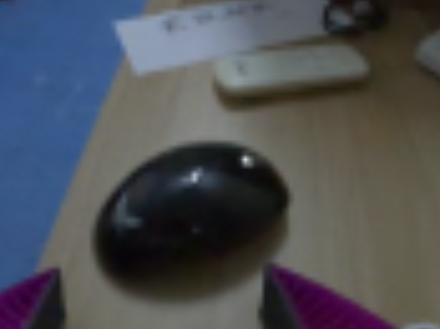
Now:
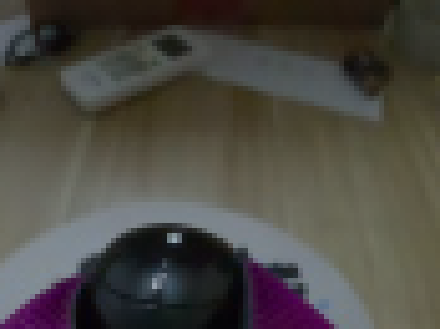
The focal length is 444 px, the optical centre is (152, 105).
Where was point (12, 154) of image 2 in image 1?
[424, 129]
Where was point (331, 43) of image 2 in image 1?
out of view
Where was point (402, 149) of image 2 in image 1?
out of view
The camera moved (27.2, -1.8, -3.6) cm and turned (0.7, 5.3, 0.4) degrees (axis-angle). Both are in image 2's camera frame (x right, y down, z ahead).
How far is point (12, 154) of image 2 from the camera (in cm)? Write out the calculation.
Match in image 1: (424, 129)
Lens distortion: too large to triangulate
Depth ≈ 32.3 cm
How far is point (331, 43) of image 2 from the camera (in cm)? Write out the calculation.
Match in image 1: out of view, so can't triangulate
Depth ≈ 44.4 cm
